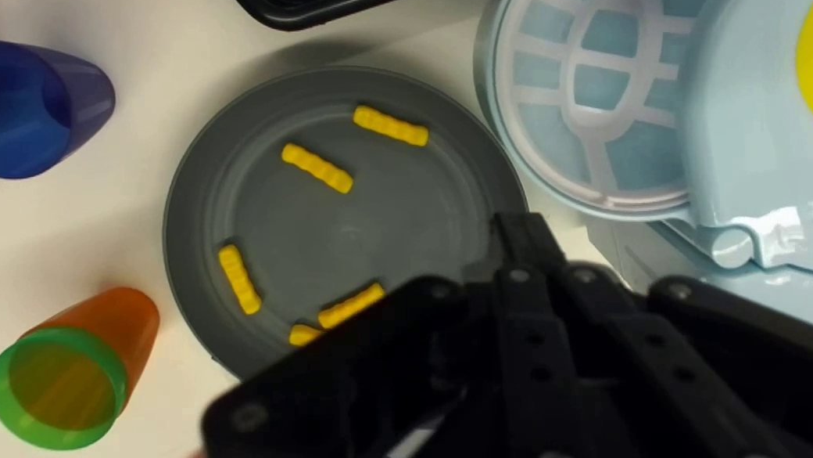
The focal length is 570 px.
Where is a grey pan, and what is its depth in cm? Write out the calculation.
Position in the image: (322, 239)
Opposite edges: (273, 81), (367, 283)
Apparent span = √((367 − 273)² + (283 − 81)²) = 223 px
Actual span ≈ 16.6 cm
Distance from the camera = focal length × actual span / apparent span = 570 × 16.6 / 223 = 42.4 cm
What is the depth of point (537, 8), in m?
0.212
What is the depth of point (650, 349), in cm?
9.5
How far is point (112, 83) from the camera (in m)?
0.400
